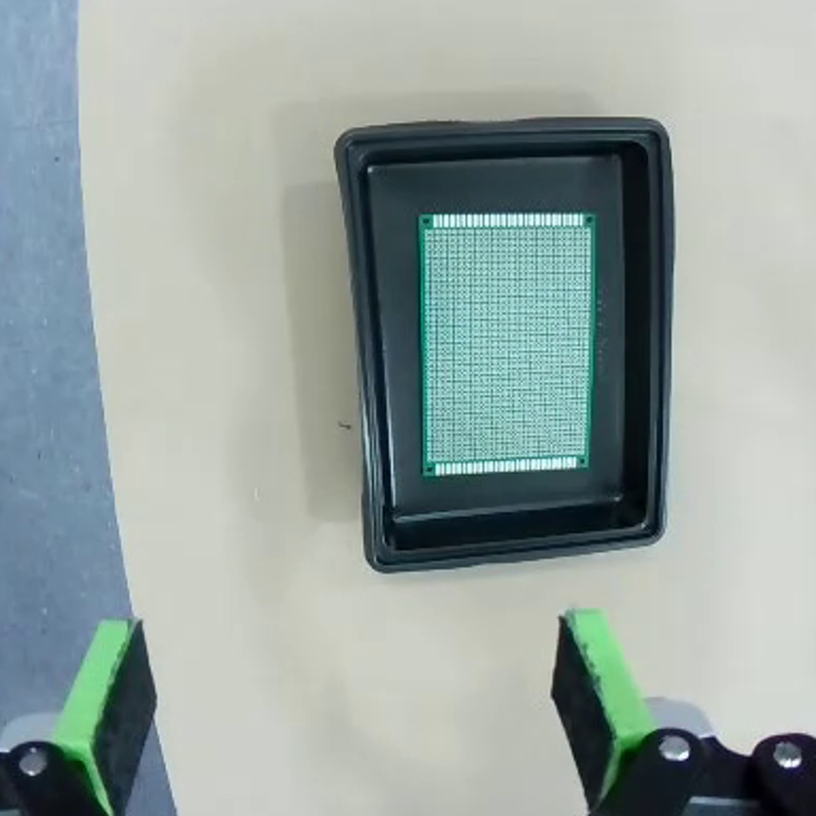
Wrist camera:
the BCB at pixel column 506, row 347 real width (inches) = 3.1
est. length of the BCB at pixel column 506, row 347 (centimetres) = 11.8
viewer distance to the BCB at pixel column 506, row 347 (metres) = 0.338
